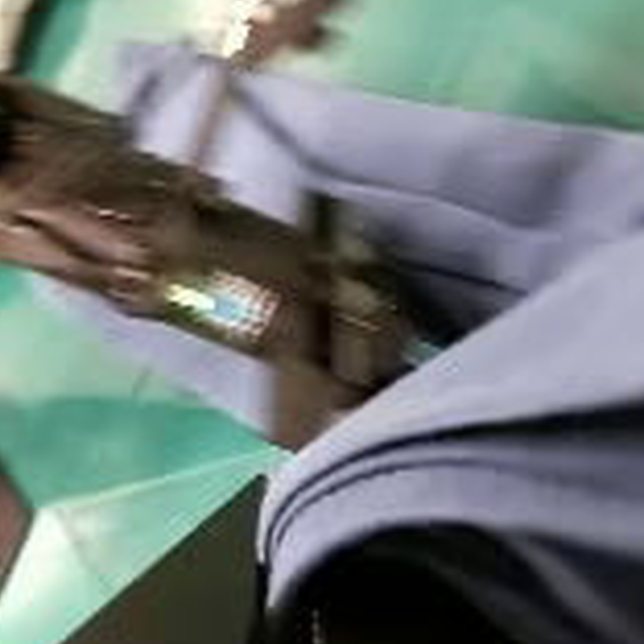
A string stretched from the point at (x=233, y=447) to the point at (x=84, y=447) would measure 14.2 centimetres.
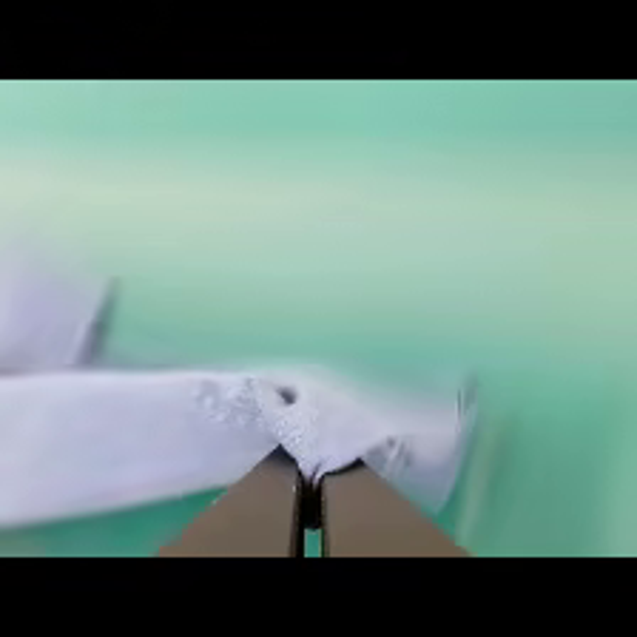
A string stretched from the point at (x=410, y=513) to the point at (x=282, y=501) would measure 2.5 centimetres.
